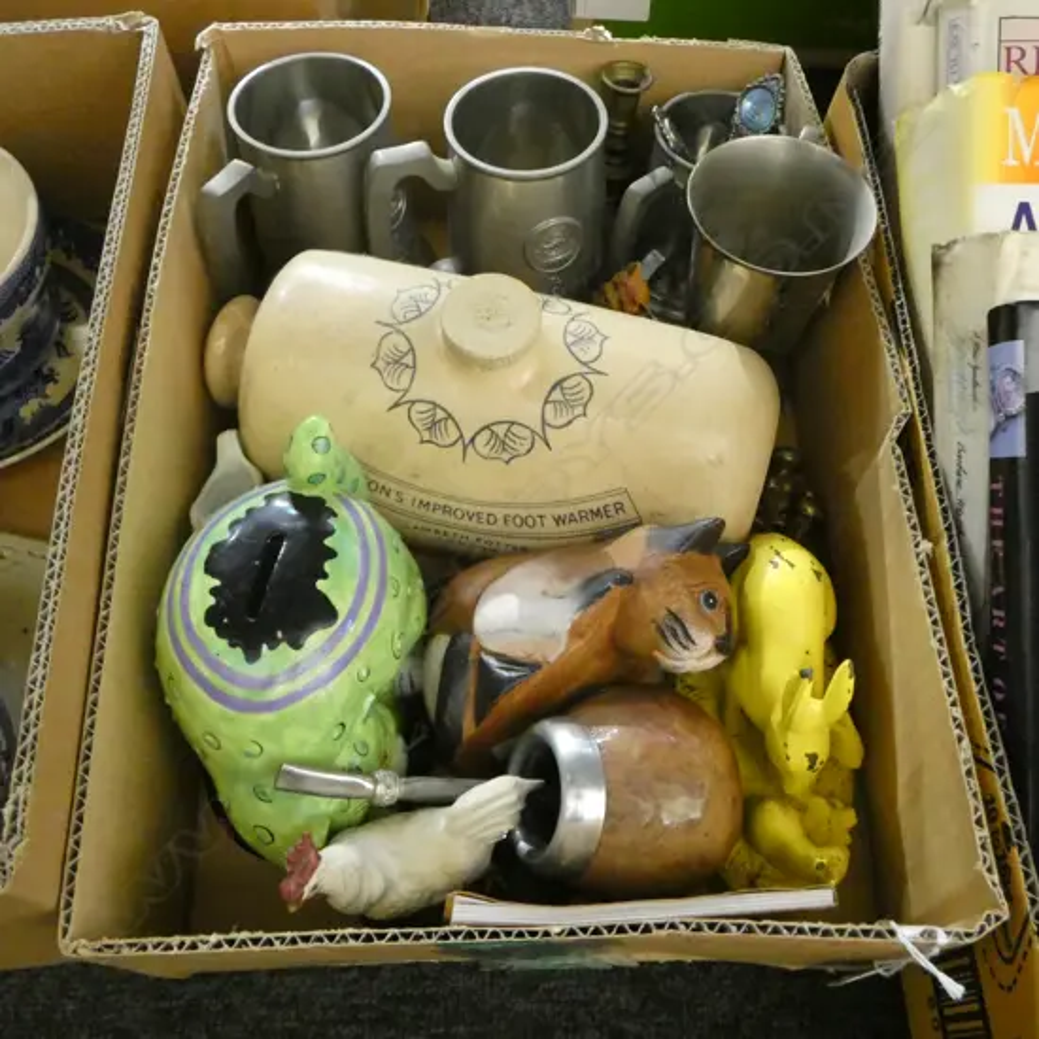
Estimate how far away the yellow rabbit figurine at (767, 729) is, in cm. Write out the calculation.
Edge pixels: (751, 537), (834, 887)
True span ≈ 17.6 cm
Apparent span = sqrt((834 - 751)^2 + (887 - 537)^2) = 360 px
Focal length ≈ 1120 px
Distance = focal length * true span / apparent span = 1120 * 17.6 / 360 = 54.8 cm
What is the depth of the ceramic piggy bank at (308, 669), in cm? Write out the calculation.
Edge pixels: (316, 417), (316, 844)
True span ≈ 18.9 cm
Apparent span = 844 - 417 = 427 px
Distance = focal length * true span / apparent span = 1120 * 18.9 / 427 = 49.6 cm
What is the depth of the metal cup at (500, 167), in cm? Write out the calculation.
Edge pixels: (365, 181), (605, 181)
True span ≈ 13.8 cm
Apparent span = 605 - 365 = 240 px
Distance = focal length * true span / apparent span = 1120 * 13.8 / 240 = 64.4 cm
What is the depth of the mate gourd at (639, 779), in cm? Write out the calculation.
Edge pixels: (506, 772), (738, 772)
True span ≈ 10.1 cm
Apparent span = 738 - 506 = 232 px
Distance = focal length * true span / apparent span = 1120 * 10.1 / 232 = 48.8 cm
